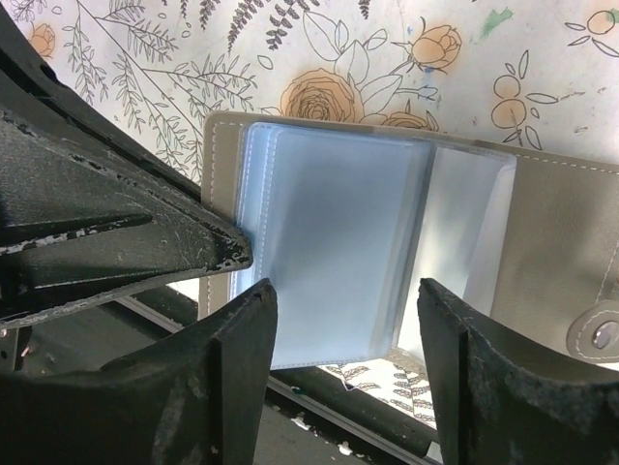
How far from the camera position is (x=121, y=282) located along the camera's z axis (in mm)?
140

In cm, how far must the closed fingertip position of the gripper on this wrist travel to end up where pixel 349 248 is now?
1.7

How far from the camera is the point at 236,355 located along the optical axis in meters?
0.10

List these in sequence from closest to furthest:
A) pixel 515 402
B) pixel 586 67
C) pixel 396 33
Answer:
pixel 515 402 → pixel 586 67 → pixel 396 33

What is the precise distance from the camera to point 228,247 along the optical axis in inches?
5.66

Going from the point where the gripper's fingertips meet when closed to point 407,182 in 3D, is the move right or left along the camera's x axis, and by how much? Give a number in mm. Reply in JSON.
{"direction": "right", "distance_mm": 22}

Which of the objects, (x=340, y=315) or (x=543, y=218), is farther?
(x=340, y=315)

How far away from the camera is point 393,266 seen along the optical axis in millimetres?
165

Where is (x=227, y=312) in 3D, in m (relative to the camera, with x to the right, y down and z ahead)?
(-0.021, 0.021, 0.111)

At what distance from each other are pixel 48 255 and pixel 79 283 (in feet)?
0.04

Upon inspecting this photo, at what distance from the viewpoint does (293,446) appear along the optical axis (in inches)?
8.67

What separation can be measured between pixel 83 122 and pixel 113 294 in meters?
0.05

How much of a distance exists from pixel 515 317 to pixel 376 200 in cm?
6.4

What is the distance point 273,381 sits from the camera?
22.6cm

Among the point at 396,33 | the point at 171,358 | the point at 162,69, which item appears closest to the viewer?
the point at 171,358

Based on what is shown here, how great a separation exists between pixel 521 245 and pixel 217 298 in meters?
0.11

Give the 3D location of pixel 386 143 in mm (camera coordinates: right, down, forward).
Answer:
(27, -31, 145)

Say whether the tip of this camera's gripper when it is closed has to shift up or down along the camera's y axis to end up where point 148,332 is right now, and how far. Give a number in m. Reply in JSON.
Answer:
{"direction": "down", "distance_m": 0.038}

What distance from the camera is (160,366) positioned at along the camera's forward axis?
74 millimetres

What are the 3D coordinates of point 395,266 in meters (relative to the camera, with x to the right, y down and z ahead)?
(0.034, 0.014, 0.165)

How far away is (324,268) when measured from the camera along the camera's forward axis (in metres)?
0.16

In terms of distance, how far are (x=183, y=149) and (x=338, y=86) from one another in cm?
8.8

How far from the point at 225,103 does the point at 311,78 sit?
4.6cm

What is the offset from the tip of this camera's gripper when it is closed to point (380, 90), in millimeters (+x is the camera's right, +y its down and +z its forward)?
(16, -80, 26)

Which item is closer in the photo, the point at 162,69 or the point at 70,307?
the point at 70,307

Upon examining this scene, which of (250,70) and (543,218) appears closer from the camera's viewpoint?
(543,218)

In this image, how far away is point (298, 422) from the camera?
0.712 feet
